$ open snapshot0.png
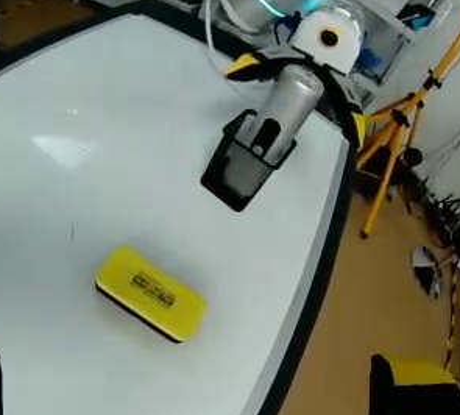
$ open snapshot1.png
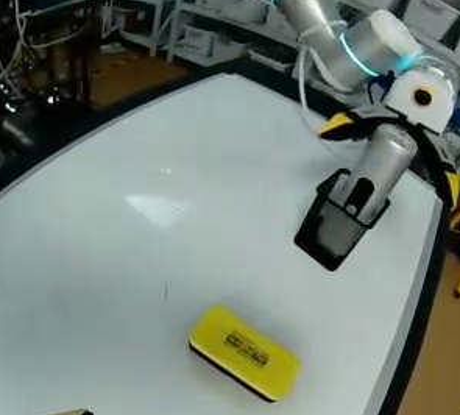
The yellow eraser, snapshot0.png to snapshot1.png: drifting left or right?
Right.
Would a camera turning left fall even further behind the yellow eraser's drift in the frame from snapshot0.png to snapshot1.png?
Yes.
